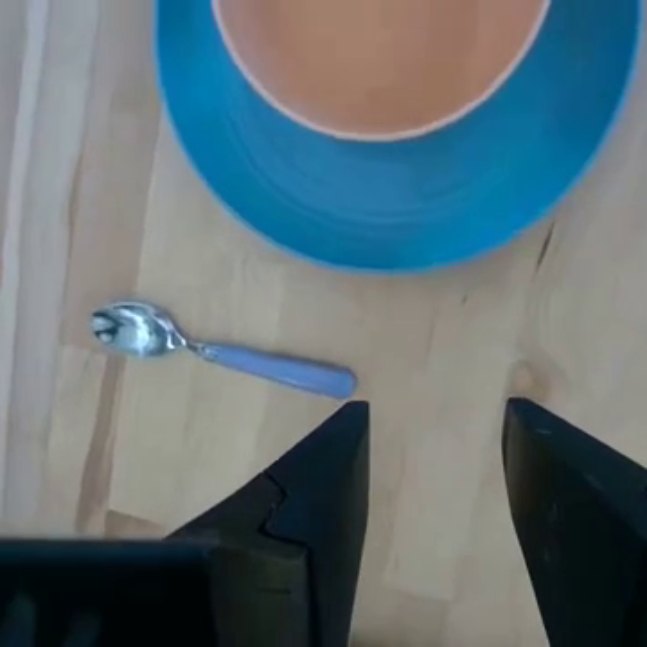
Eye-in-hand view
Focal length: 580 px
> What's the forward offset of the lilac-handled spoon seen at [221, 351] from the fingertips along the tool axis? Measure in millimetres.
Roughly 240 mm ahead of the tips.
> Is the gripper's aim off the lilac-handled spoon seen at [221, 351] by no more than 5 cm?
No
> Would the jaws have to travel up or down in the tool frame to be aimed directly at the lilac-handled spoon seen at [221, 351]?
Go down.
